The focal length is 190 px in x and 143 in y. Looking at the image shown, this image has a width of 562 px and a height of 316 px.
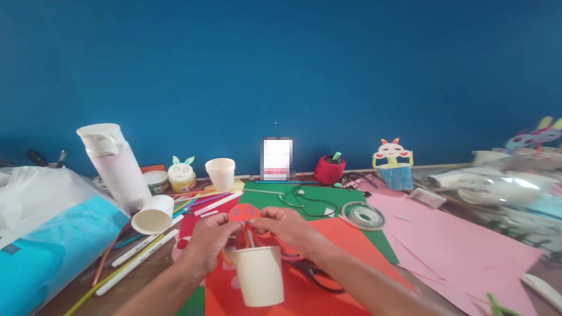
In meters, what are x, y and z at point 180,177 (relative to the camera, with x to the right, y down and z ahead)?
(-0.241, 0.064, 0.437)

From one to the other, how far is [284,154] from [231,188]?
0.575ft

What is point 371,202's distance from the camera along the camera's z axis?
0.511 m

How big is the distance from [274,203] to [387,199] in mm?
271

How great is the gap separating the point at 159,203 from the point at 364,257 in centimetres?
39.8

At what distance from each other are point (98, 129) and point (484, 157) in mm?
922

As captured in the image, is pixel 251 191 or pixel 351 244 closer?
pixel 351 244

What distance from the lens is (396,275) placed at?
0.357 meters

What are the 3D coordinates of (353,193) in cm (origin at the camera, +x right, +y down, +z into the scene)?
(17.1, 11.5, 53.0)

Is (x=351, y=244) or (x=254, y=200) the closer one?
(x=351, y=244)

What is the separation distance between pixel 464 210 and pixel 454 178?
0.092 meters

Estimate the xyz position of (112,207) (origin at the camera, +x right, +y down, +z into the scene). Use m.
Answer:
(-0.298, 0.118, 0.305)

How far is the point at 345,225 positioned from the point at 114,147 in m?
0.465

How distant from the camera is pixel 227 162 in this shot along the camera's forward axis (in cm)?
45.9

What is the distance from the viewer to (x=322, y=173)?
1.795 ft

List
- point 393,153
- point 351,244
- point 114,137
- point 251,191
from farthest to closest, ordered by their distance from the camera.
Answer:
point 393,153
point 251,191
point 351,244
point 114,137

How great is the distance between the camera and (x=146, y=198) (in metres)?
0.380

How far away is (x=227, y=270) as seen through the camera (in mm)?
304

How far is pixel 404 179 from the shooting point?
52.4cm

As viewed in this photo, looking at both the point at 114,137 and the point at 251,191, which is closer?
the point at 114,137

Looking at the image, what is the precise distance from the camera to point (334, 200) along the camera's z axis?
49.4 cm

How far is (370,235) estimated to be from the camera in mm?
423

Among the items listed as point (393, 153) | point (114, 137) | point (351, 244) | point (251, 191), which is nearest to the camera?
point (114, 137)
